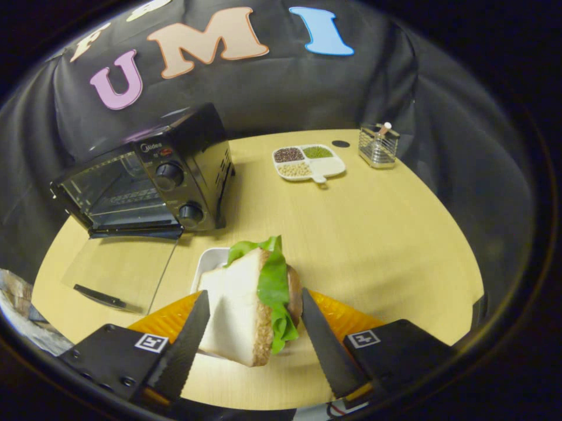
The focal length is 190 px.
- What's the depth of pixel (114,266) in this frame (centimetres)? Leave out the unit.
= 24
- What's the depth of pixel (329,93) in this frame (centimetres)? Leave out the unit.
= 50
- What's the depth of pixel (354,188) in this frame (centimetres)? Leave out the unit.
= 35
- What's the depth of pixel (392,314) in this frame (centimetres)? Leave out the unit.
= 17
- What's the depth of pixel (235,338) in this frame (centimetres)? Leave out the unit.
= 11
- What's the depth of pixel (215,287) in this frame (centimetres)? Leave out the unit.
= 16
